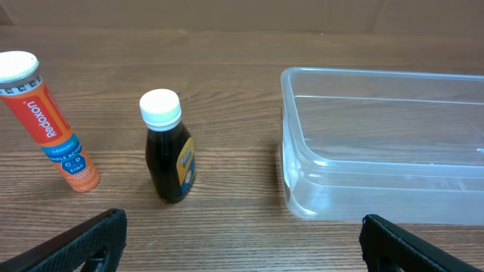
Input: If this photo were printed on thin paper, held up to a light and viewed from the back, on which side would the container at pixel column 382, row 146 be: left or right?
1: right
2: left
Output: 2
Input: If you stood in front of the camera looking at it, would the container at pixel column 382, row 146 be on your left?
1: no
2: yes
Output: 2
